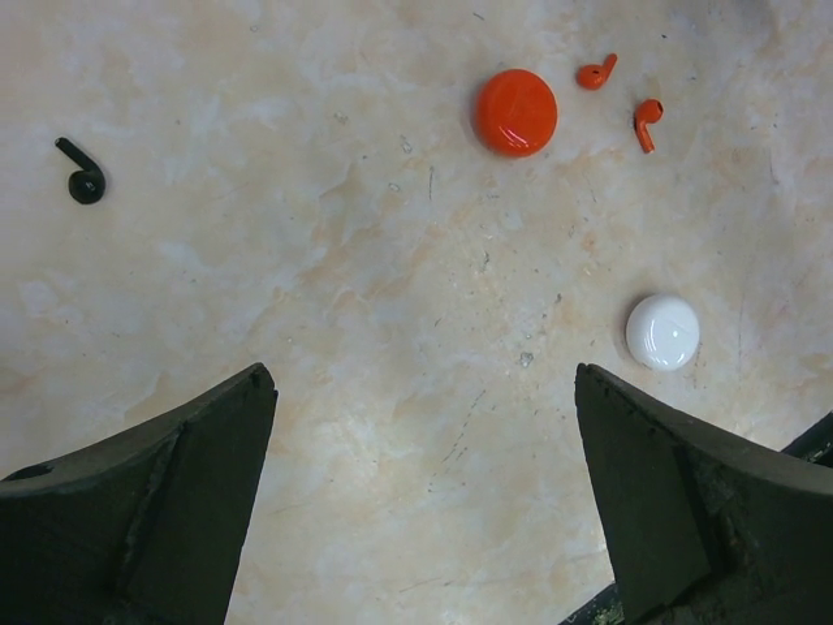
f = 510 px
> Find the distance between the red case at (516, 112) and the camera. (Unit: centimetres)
28.6 centimetres.
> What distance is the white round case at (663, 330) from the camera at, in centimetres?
31.6 centimetres.
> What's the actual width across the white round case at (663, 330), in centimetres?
4.8 centimetres.
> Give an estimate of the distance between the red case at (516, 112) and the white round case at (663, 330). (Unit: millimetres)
160 millimetres.
